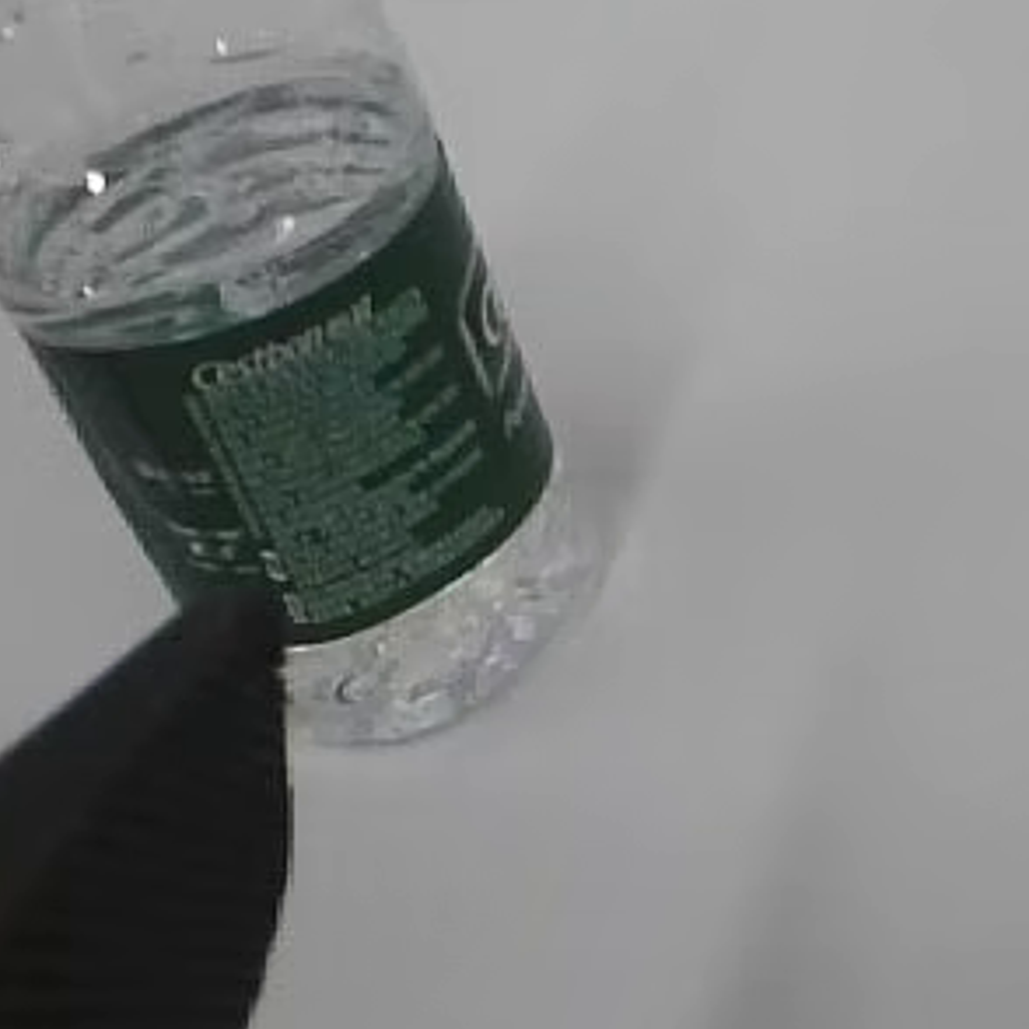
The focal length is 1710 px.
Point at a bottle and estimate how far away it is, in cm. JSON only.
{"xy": [169, 127], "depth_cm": 21.3}
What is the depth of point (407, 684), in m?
0.26
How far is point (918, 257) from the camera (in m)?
0.34
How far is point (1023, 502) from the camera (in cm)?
27.9
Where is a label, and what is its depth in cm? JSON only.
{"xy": [341, 449], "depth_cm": 23.5}
